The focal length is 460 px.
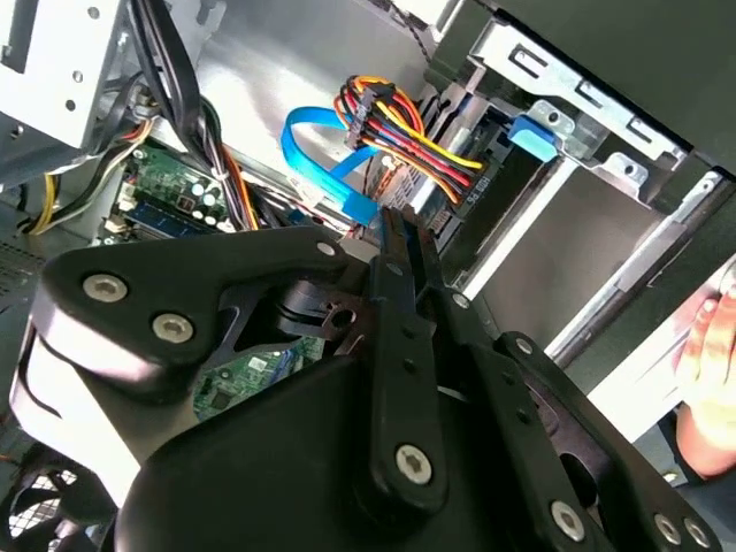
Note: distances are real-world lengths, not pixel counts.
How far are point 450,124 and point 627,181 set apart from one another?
0.072 m

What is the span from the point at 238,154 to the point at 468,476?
0.928 feet

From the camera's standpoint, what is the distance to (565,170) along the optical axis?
0.166 meters

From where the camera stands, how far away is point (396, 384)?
0.262 ft

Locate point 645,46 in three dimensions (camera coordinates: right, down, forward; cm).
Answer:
(8.1, -6.5, 13.0)

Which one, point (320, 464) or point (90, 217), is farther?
point (90, 217)

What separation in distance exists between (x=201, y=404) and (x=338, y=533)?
0.375 m

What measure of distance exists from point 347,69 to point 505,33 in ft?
0.586

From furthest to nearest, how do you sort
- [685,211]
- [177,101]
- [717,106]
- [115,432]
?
[177,101] > [685,211] > [717,106] > [115,432]

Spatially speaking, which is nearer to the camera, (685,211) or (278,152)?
(685,211)

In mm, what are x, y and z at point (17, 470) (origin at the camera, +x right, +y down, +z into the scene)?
(-242, 138, 313)

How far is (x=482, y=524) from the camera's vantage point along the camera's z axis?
71mm

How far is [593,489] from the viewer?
9.7 centimetres

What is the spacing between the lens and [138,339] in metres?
0.069

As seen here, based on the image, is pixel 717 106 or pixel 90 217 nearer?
pixel 717 106

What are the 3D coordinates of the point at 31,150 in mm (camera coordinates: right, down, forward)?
(-139, -51, 187)

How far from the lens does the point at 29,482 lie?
316 millimetres

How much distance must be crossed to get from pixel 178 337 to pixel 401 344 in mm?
42

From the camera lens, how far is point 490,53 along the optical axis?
0.135 metres

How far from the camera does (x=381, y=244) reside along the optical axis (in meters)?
0.135

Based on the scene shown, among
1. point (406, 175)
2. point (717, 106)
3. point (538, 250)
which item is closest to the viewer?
point (717, 106)

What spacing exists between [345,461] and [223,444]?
0.062ft

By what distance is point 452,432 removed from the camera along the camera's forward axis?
0.286 feet
